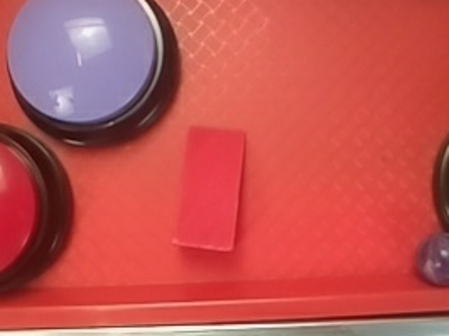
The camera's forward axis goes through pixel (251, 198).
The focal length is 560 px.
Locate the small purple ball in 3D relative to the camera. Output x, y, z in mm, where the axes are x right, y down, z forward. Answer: 97, 30, 275
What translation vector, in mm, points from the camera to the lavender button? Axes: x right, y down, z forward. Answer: -76, -67, 253
